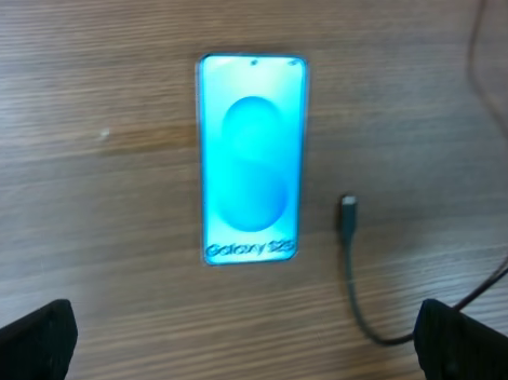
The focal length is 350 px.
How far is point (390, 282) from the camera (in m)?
0.302
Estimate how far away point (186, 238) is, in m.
0.256
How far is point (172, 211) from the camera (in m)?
0.248
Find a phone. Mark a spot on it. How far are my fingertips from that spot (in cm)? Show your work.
Where the fingertips would meet: at (244, 317), depth: about 9.5 cm
Phone: at (251, 84), depth: about 22.8 cm
Forward = object depth - fingertip depth = 22.8 - 9.5 = 13.3 cm
Right of the fingertips: about 0.3 cm
Down from the fingertips: about -10.5 cm
Distance = sqrt(forward^2 + right^2 + down^2) = sqrt(13.3^2 + 0.3^2 + (-10.5)^2) = 16.9 cm
